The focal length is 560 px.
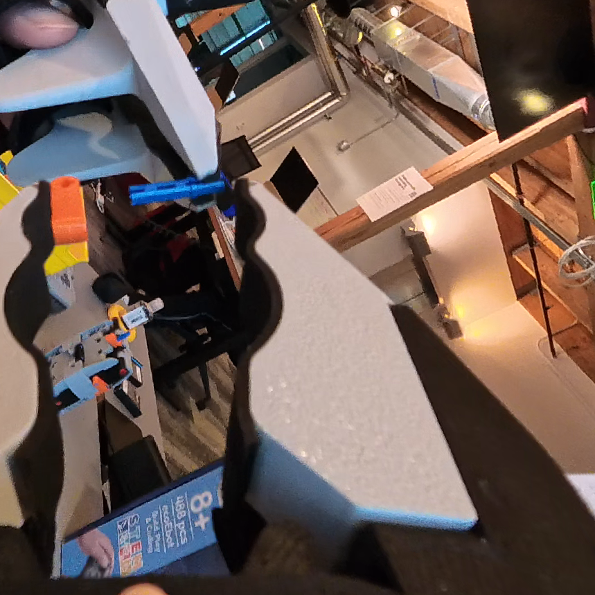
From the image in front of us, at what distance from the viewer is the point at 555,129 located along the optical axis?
3938 millimetres

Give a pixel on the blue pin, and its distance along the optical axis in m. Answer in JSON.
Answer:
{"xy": [174, 190], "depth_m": 0.134}

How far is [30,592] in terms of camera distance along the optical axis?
2.01 inches

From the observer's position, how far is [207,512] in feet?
1.595

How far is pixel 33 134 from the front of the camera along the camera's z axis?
17.3 centimetres

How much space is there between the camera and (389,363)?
0.294 feet

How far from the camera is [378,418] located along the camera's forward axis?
0.265ft
